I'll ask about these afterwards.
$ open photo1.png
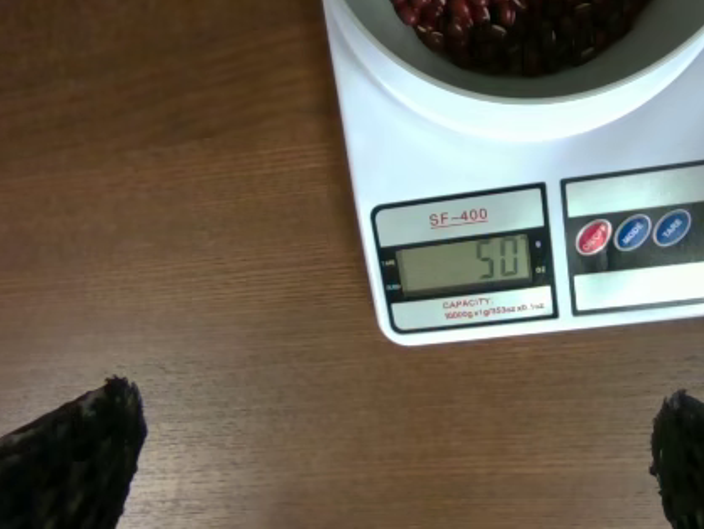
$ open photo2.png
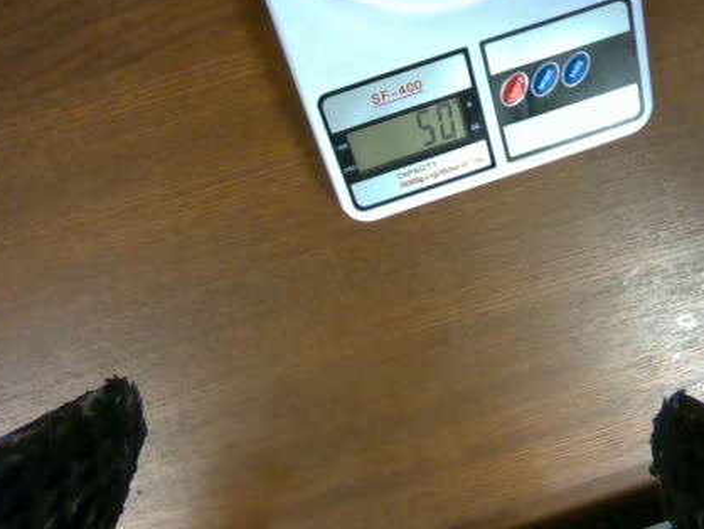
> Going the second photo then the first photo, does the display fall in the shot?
yes
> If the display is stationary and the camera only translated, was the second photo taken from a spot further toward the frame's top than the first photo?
no
